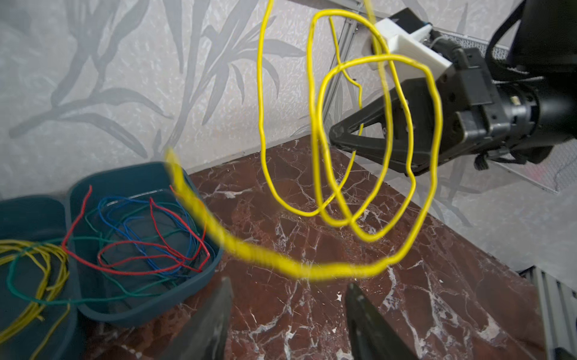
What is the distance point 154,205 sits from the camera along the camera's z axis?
37.7 cm

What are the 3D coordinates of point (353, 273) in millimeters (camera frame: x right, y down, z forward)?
(127, 171, 391)

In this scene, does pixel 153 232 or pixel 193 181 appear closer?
pixel 153 232

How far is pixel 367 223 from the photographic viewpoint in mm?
500

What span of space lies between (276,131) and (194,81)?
315 mm

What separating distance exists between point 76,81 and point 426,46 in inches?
18.03

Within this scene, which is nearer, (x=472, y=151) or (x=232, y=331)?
(x=472, y=151)

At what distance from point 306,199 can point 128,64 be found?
42.2 centimetres

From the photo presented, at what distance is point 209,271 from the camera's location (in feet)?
0.884

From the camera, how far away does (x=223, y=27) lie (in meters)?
0.401

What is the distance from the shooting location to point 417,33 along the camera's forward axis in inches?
7.50

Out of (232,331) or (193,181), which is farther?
(193,181)

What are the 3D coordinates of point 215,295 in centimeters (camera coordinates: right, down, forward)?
(-3.0, 4.5, 8.3)

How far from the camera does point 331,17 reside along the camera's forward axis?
58.1 centimetres

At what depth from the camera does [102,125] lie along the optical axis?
35.0cm

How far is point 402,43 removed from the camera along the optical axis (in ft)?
0.625

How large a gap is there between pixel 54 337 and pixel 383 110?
42.3 centimetres
